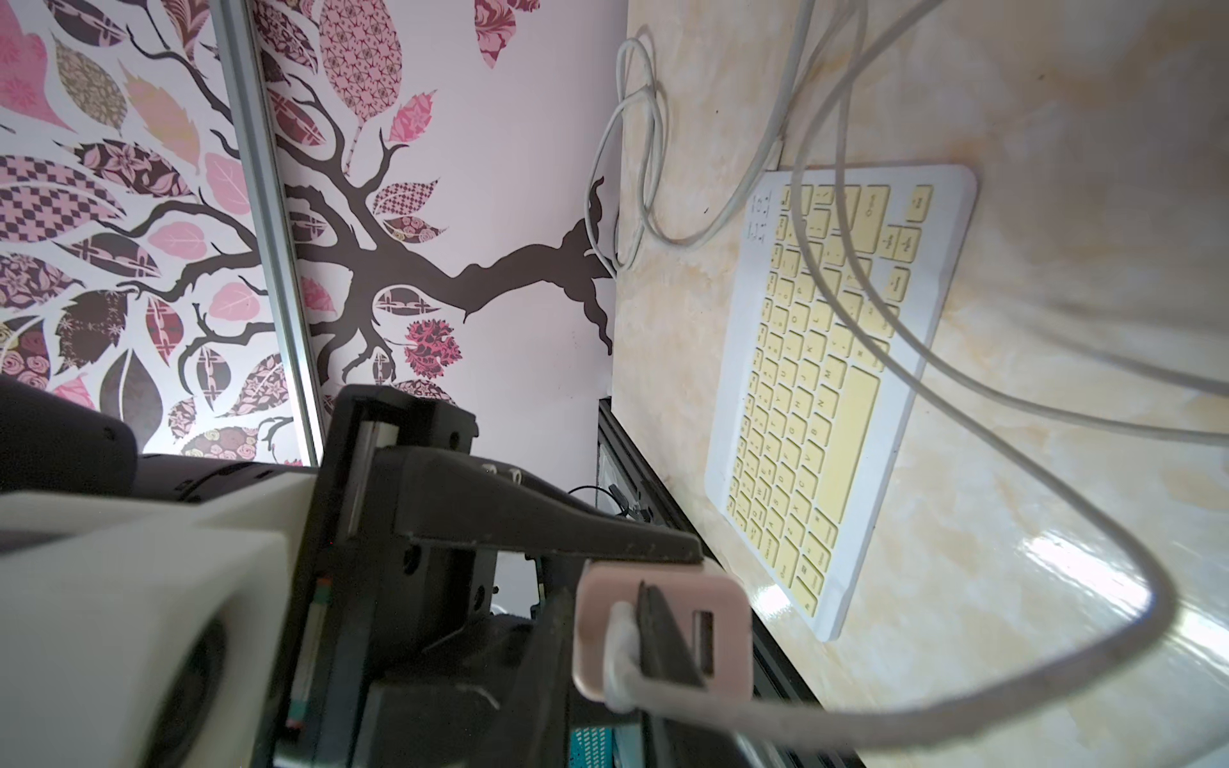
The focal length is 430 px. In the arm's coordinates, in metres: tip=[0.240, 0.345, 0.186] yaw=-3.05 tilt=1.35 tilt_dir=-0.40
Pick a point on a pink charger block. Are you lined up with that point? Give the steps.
Pink charger block: pixel (698, 587)
Where the gripper would land, going straight down: (1124, 546)
Error right in the image ≈ 0.000 m
Error up in the image ≈ 0.003 m
Image right, in the arm's axes = (cos(yaw), sin(yaw)) = (cos(-3.05), sin(-3.05)) = (-0.996, -0.091)
Image up, in the arm's axes = (-sin(yaw), cos(yaw)) = (0.091, -0.996)
Move = error right * image right + error up * image up = 0.000 * (-0.996, -0.091) + 0.003 * (0.091, -0.996) = (0.000, -0.003) m
Goal = tip + move = (0.240, 0.345) + (0.000, -0.003) = (0.240, 0.342) m
Distance to move = sqrt(0.000^2 + (-0.003)^2) = 0.003 m
Lined up (within 0.02 m)? 0.003 < 0.02, so yes
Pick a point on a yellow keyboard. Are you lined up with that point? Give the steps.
Yellow keyboard: pixel (813, 409)
Where the gripper would land, going straight down: (1124, 546)
Error right in the image ≈ -0.126 m
Error up in the image ≈ 0.033 m
Image right, in the arm's axes = (cos(yaw), sin(yaw)) = (cos(-3.05), sin(-3.05)) = (-0.996, -0.091)
Image up, in the arm's axes = (-sin(yaw), cos(yaw)) = (0.091, -0.996)
Move = error right * image right + error up * image up = -0.126 * (-0.996, -0.091) + 0.033 * (0.091, -0.996) = (0.128, -0.021) m
Goal = tip + move = (0.240, 0.345) + (0.128, -0.021) = (0.368, 0.324) m
Distance to move = sqrt(0.128^2 + (-0.021)^2) = 0.130 m
Lined up (within 0.02 m)? 0.130 >= 0.02, so no
